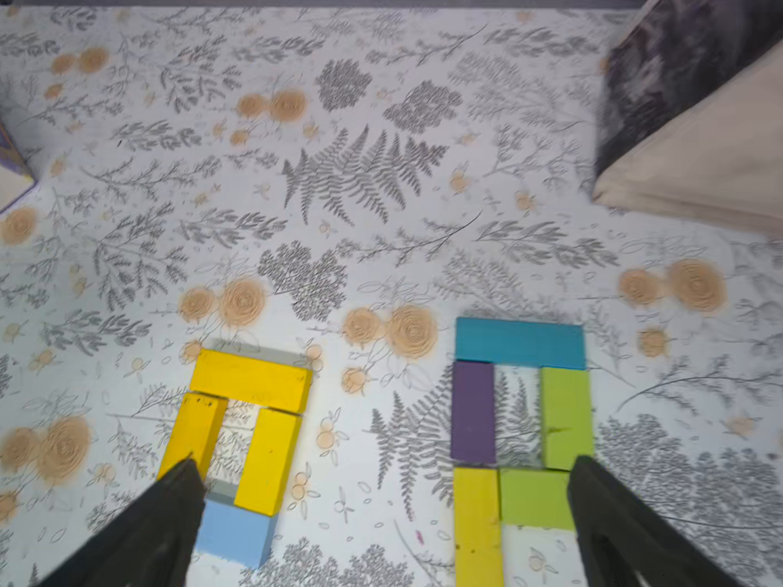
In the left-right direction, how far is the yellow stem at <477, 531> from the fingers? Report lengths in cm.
Should be 6.1 centimetres to the right.
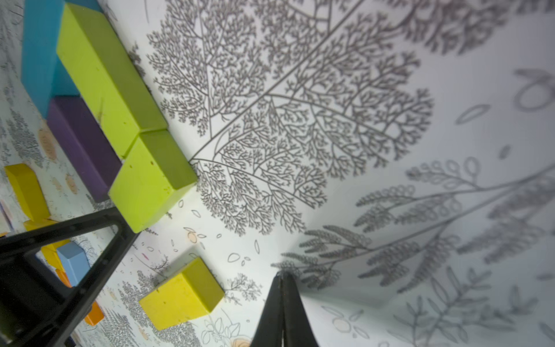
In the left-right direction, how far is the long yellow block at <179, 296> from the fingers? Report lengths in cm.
Should be 6.5 centimetres to the left.
